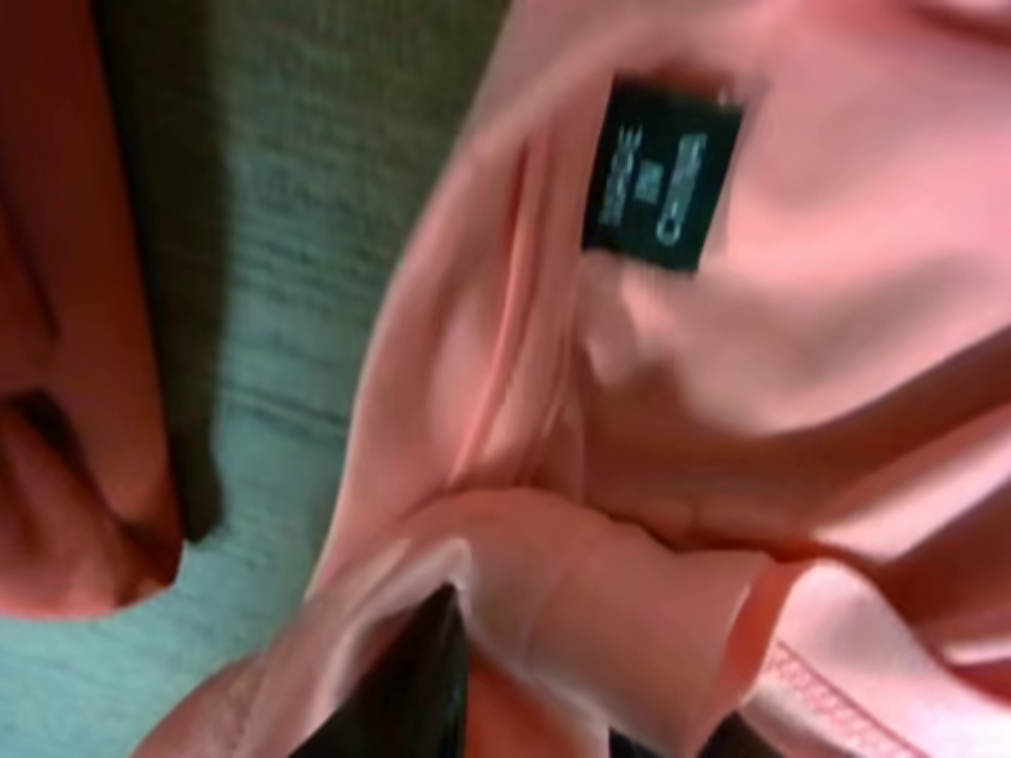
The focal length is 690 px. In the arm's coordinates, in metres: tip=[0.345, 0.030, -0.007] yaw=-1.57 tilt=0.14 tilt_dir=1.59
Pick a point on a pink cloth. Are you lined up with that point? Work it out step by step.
Pink cloth: at (799, 485)
Where the gripper would land: (534, 622)
Offset right in the image: about 0.031 m
Offset up in the image: about 0.027 m
Image right, in the arm's axes = (cos(yaw), sin(yaw)) = (cos(-1.57), sin(-1.57)) = (0.001, -1.000)
Image up, in the arm's axes = (-sin(yaw), cos(yaw)) = (1.000, 0.001)
Move = offset right * image right + offset up * image up = 0.031 * (0.001, -1.000) + 0.027 * (1.000, 0.001) = (0.027, -0.031) m
New position = tip + move = (0.345, 0.030) + (0.027, -0.031) = (0.372, -0.001) m
Length of the move = sqrt(0.027^2 + (-0.031)^2) = 0.041 m
Lined up (within 0.02 m)? 0.041 >= 0.02, so no
